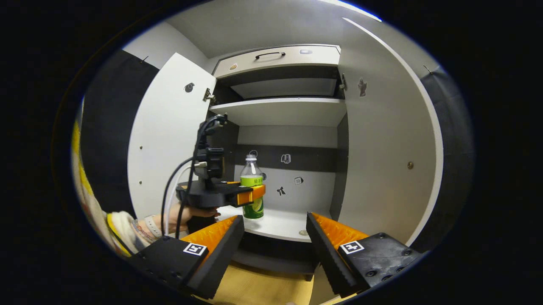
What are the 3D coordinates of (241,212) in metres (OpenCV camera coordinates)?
(-0.122, 0.255, 0.484)

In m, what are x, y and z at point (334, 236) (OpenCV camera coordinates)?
(0.051, 0.075, 0.085)

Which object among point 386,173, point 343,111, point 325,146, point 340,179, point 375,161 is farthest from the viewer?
point 325,146

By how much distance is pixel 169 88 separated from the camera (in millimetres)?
254

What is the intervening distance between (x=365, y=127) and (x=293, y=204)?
477 mm

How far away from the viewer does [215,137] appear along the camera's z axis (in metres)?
0.505

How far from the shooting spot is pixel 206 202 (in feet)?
0.597

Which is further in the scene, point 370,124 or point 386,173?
point 370,124

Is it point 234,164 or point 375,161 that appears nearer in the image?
point 375,161

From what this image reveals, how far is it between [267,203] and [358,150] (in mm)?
484

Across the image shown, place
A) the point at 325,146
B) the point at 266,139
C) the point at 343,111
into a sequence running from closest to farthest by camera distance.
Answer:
the point at 343,111
the point at 325,146
the point at 266,139

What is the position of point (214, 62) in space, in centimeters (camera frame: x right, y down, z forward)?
(-93.5, -171.1, 153.3)

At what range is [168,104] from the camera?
26.9 centimetres

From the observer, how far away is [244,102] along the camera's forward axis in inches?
15.89

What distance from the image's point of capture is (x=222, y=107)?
429mm

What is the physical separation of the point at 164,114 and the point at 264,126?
43.5 cm

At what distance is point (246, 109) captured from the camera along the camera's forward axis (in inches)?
17.67

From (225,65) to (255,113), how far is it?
0.304 metres

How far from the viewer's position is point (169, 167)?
0.302 m

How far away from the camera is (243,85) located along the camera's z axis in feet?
1.716

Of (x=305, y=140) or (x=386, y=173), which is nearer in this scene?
(x=386, y=173)

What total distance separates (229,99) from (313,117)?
38.5 cm

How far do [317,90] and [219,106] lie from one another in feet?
1.405
